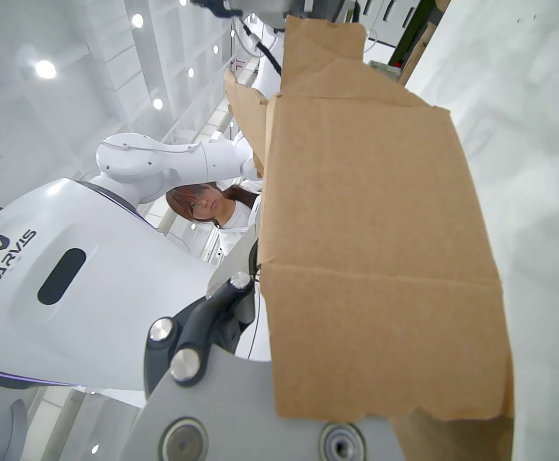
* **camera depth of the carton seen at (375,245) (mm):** 61
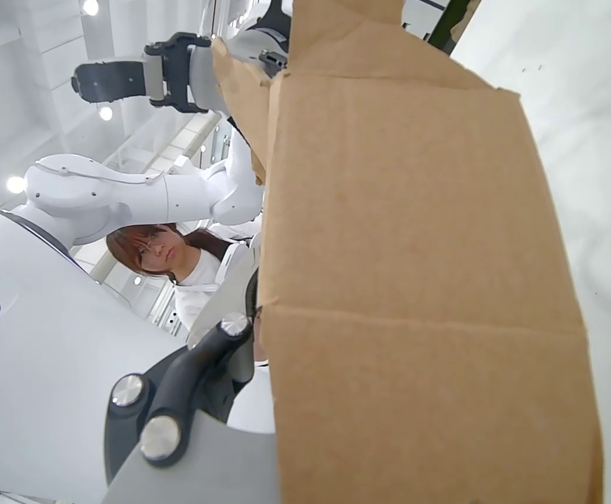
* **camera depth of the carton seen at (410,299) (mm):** 61
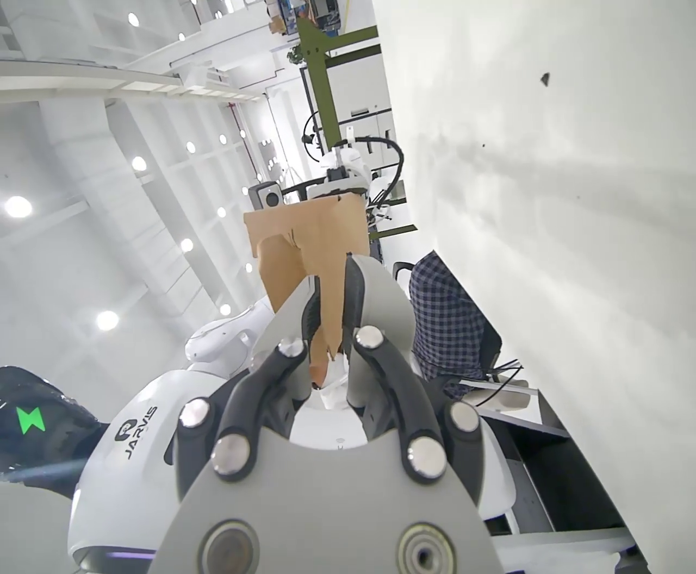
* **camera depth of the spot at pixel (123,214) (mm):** 3827
